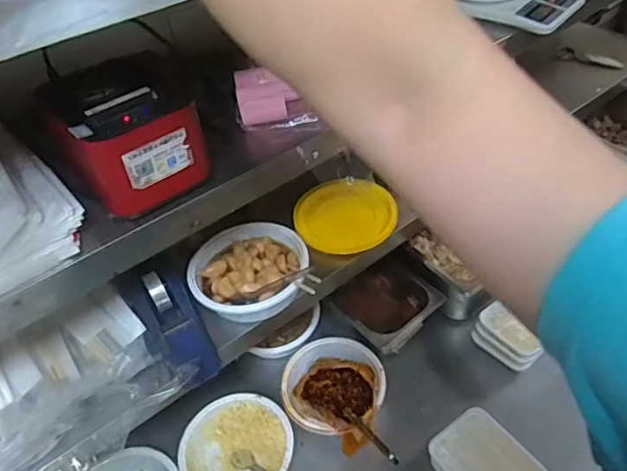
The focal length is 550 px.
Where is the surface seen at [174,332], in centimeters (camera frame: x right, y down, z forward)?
(-17.0, 11.9, 68.5)

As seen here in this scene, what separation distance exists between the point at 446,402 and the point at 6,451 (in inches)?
25.08

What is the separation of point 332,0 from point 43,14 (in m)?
0.307

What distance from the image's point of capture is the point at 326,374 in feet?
3.065

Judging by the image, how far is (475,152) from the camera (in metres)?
0.209

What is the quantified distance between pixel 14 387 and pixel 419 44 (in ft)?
2.108

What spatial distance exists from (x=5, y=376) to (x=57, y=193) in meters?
0.250

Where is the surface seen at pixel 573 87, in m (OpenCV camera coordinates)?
(0.617, -0.351, 1.258)

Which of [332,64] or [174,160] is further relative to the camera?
[174,160]

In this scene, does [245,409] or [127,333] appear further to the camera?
[245,409]

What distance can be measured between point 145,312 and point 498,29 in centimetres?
68.8

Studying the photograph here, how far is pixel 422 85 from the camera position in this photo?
218mm

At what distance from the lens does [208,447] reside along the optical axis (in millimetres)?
901

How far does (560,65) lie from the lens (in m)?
1.263

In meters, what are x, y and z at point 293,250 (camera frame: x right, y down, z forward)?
(-0.030, 0.023, 0.833)

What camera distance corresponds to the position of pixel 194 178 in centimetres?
60.2

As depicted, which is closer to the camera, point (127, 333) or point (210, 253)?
point (127, 333)

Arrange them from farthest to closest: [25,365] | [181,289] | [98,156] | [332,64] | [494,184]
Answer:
[181,289] → [25,365] → [98,156] → [332,64] → [494,184]

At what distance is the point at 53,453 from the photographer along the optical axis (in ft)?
2.221

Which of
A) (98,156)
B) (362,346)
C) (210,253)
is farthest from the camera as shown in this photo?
(362,346)

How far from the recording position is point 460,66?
21.5cm

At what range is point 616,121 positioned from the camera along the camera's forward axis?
4.444 ft

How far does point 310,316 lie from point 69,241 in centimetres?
56.2
